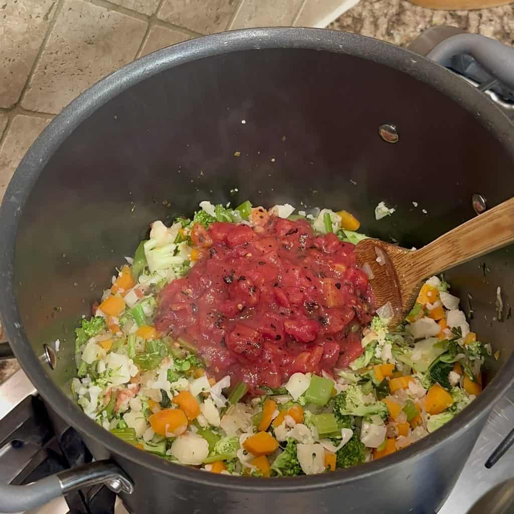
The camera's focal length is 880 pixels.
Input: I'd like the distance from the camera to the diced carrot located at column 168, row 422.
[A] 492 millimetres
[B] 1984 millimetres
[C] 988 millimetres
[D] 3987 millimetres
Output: A
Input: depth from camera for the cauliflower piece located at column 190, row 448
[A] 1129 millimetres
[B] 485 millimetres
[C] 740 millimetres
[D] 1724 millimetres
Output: B
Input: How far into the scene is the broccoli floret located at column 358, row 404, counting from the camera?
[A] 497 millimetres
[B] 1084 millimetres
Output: A
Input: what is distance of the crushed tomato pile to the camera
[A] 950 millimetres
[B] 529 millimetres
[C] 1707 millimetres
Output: B
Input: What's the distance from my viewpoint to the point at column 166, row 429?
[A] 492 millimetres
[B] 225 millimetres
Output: A
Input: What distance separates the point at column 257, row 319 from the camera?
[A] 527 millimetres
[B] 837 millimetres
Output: A
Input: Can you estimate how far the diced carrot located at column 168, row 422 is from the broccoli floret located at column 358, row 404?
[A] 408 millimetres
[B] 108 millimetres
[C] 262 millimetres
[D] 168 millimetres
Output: B
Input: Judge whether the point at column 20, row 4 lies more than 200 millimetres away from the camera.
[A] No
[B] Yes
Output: B
